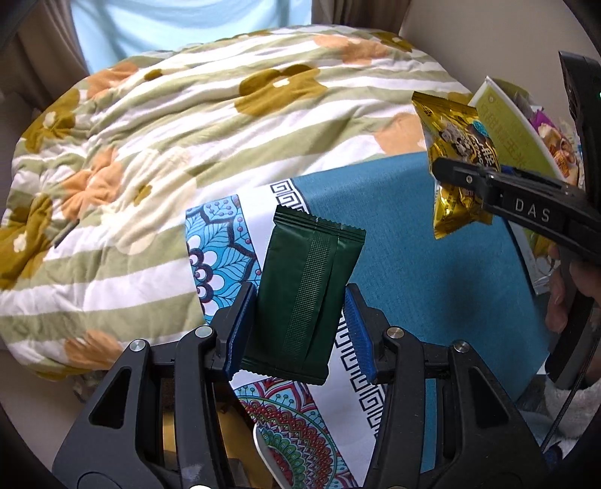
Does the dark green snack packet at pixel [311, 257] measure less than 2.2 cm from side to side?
No

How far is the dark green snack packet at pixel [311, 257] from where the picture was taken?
Approx. 4.4 in

